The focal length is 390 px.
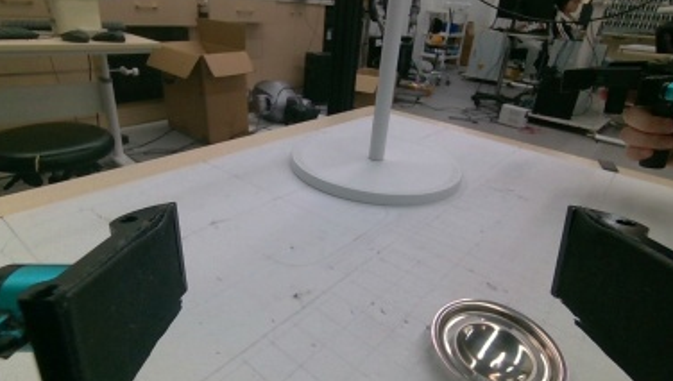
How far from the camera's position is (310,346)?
226 mm

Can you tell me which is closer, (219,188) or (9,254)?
(9,254)

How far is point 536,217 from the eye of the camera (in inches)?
15.84

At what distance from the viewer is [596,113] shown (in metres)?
3.408

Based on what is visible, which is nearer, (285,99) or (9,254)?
(9,254)

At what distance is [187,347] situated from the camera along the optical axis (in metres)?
0.216

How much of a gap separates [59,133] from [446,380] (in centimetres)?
122.1

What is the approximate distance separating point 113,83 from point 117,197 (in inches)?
90.07

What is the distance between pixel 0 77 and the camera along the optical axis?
1.644 m

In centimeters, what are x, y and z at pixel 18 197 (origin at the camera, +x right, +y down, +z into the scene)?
(-29.2, 0.6, 34.8)

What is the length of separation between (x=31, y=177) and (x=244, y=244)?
973 millimetres

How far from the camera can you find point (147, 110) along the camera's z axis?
8.052 ft

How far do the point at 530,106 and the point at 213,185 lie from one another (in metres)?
3.543

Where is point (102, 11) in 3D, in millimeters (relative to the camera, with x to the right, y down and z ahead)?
(-1275, -977, 2099)

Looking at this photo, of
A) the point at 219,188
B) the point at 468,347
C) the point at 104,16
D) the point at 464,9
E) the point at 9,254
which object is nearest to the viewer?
the point at 468,347

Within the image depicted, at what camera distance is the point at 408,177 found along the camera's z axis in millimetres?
441

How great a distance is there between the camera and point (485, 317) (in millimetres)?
252
